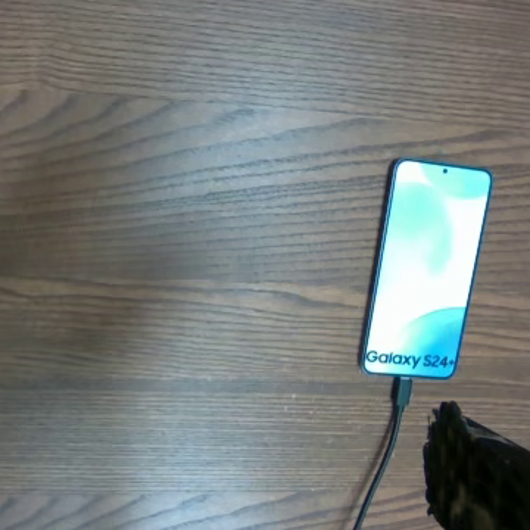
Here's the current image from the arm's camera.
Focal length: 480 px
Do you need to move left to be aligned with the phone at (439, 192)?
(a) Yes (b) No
b
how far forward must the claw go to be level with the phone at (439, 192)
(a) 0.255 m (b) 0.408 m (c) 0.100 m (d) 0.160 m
a
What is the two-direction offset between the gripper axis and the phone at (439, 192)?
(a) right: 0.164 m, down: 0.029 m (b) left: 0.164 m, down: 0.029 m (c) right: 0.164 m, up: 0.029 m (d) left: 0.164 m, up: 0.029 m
a
